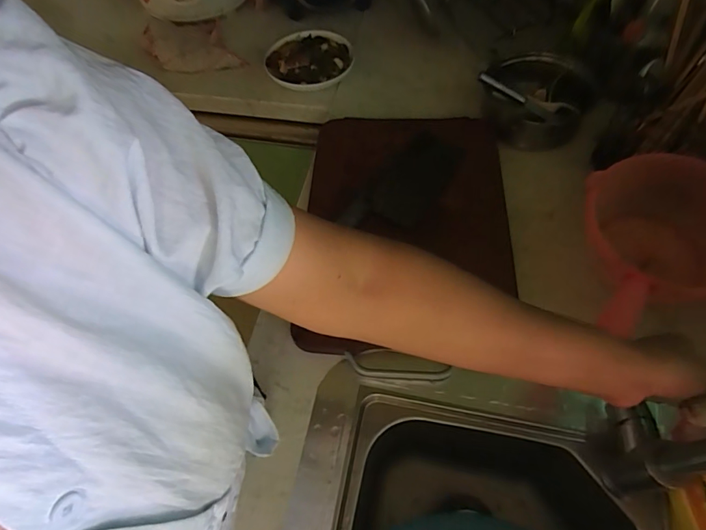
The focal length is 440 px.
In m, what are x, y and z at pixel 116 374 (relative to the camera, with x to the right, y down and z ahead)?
(-0.107, 0.049, 0.199)

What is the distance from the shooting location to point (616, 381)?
0.324 metres

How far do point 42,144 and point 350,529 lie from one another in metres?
0.453

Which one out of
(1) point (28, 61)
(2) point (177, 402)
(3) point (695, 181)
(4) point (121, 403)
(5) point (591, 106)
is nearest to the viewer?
(1) point (28, 61)

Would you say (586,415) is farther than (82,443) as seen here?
Yes

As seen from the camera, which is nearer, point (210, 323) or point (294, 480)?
point (210, 323)

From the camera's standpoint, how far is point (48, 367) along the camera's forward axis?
0.178 metres

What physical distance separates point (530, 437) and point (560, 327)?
23.8 cm

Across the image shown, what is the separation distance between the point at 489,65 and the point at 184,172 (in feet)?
2.279

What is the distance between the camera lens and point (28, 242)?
0.553 feet

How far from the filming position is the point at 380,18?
0.858 metres

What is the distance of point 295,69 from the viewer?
76.6 centimetres

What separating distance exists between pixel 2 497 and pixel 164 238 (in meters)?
0.116

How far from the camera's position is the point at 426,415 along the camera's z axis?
1.687 feet

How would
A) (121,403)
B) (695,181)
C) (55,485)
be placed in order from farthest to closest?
1. (695,181)
2. (121,403)
3. (55,485)

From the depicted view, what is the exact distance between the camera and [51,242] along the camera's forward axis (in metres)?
0.172

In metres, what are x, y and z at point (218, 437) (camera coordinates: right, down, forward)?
(-0.077, 0.099, 0.252)

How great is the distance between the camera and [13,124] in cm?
15.7

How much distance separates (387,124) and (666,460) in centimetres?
55.2

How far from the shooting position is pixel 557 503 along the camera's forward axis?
579mm

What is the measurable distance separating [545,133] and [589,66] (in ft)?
0.527

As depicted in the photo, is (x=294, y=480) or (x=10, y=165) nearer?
(x=10, y=165)

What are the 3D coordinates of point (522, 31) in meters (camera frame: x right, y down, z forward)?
(0.299, -0.412, 0.781)
